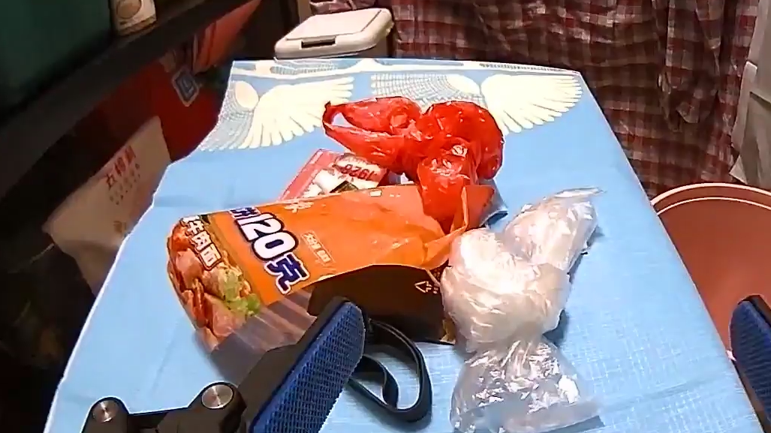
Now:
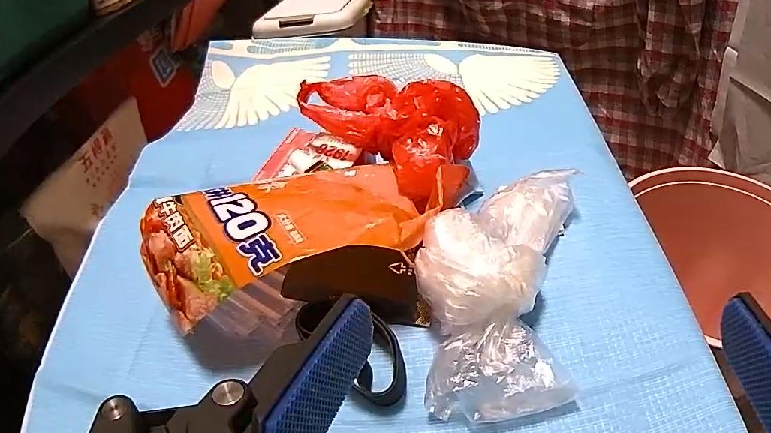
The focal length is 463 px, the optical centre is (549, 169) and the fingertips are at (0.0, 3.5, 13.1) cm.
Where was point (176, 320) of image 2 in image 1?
[203, 336]
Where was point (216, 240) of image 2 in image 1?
[243, 258]
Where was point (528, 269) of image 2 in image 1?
[552, 287]
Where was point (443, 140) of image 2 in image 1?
[467, 161]
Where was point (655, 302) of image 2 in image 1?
[678, 318]
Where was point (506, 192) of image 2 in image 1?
[530, 211]
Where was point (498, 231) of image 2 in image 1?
[523, 250]
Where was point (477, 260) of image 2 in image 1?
[502, 278]
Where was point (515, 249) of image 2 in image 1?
[539, 268]
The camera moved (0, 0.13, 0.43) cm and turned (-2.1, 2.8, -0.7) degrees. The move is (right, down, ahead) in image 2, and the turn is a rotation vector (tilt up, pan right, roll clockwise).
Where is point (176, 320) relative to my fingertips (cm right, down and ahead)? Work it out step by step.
Match in image 1: (203, 336)
Lens distortion: too large to triangulate
Estimated depth ≈ 18.1 cm
Right of the camera ≈ -20.3 cm
Down from the camera ≈ 8.2 cm
From the fingertips = (right, down, depth) - fingertips = (-20.3, 8.2, 18.1) - (0.0, 3.5, 13.1) = (-20.3, 4.7, 5.0) cm
If I closed now, would that point be between the fingertips? no
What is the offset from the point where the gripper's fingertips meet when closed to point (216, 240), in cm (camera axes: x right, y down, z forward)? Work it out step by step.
Match in image 1: (243, 258)
Lens distortion: too large to triangulate
Estimated depth ≈ 18.8 cm
Right of the camera ≈ -16.8 cm
Down from the camera ≈ 3.6 cm
From the fingertips = (right, down, depth) - fingertips = (-16.8, 3.6, 18.8) - (0.0, 3.5, 13.1) = (-16.8, 0.1, 5.7) cm
If I closed now, would that point be between the fingertips? no
